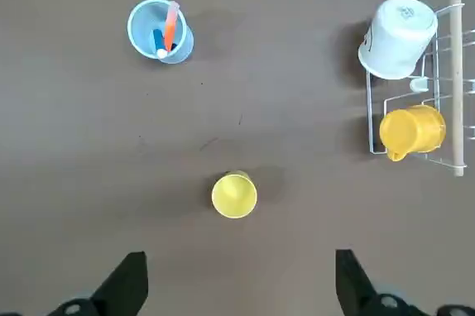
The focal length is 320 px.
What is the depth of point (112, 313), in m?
0.11
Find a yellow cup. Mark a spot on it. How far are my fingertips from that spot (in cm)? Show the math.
Where the fingertips would meet: at (244, 251), depth ~ 15.6 cm
Yellow cup: at (234, 194), depth ~ 59.6 cm
Forward = object depth - fingertip depth = 59.6 - 15.6 = 44.0 cm
Right of the fingertips ~ -4.2 cm
Down from the fingertips ~ 4.8 cm
Total distance = sqrt(forward**2 + right**2 + down**2) = sqrt(44.0**2 + (-4.2)**2 + 4.8**2) = 44.5 cm
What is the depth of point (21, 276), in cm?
63.7
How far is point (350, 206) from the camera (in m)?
0.63
